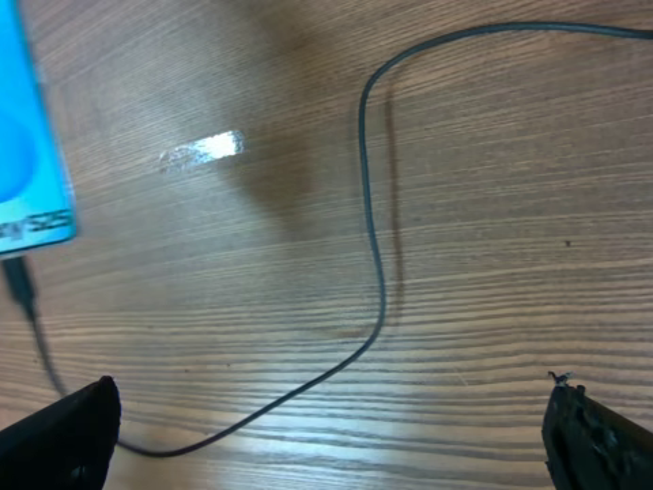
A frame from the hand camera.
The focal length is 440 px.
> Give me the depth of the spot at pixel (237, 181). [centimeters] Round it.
35 cm
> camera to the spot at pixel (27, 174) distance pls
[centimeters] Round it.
22 cm
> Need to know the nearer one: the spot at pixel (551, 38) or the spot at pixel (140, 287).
the spot at pixel (551, 38)
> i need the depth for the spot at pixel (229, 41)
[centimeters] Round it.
33 cm
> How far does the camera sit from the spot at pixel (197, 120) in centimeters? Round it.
35 cm
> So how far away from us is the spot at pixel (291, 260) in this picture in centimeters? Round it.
34 cm
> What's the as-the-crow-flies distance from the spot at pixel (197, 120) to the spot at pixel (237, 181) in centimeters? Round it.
6 cm
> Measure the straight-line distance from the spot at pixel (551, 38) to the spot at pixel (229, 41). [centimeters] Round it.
22 cm
